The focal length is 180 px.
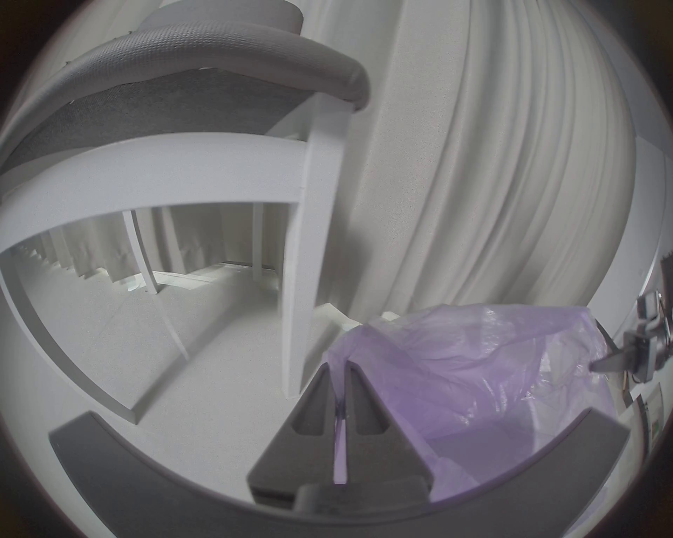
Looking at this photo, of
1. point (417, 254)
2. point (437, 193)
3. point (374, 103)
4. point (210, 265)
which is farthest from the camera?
point (210, 265)

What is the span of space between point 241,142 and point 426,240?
430 mm

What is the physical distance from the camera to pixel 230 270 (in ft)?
1.856

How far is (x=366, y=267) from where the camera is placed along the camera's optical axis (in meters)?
0.409

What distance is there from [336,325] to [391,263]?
23.4cm

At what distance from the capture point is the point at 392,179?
31.6 cm

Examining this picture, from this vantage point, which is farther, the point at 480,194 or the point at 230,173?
the point at 480,194

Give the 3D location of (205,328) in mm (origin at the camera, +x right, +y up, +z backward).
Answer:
(-323, -143, -375)

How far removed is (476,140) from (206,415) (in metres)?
0.745

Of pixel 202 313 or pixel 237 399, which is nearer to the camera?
pixel 237 399

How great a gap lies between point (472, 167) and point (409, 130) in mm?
155

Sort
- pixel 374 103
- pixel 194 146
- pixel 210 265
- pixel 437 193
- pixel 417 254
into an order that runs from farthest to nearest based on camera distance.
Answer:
pixel 210 265, pixel 417 254, pixel 437 193, pixel 374 103, pixel 194 146

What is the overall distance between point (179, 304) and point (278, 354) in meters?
0.320

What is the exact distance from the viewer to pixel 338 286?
473mm

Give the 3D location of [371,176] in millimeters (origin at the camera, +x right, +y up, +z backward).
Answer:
(69, 188, -337)

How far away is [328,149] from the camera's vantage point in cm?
10.0

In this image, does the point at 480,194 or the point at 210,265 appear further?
the point at 210,265

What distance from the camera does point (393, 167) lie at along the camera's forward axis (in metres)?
0.305

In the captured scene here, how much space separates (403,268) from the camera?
17.83 inches

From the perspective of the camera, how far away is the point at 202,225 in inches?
17.24

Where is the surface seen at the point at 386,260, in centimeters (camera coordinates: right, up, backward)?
(10.7, 2.1, -37.9)

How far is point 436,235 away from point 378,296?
0.670 feet

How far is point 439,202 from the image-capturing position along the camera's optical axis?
36.7cm
